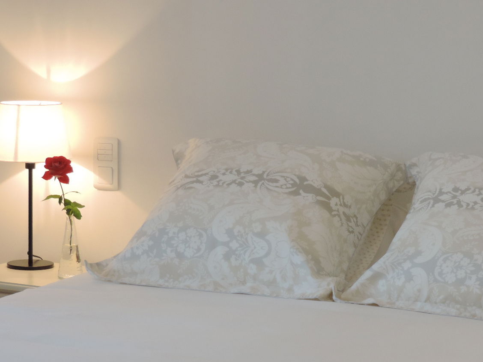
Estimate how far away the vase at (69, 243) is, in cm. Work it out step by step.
Edges: (73, 216), (65, 278)
Physical size ≈ 18.1 cm
Apparent size = √((73 − 65)² + (278 − 216)²) = 63 px
Focal length ≈ 1380 px
Depth = focal length × physical size / apparent size = 1380 × 18.1 / 63 = 396.5 cm
